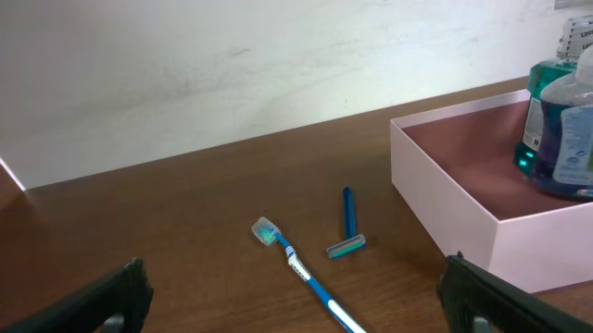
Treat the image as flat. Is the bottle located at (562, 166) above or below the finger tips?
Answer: above
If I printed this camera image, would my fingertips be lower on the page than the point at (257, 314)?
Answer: nope
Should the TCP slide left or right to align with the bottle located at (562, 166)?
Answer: right
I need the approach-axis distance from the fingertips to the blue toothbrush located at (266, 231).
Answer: about 8.4 in
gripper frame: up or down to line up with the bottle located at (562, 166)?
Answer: down
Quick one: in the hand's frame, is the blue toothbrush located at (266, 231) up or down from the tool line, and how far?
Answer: down 6.0 in
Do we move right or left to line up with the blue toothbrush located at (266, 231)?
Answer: left
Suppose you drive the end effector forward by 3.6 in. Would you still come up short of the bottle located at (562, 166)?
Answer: yep
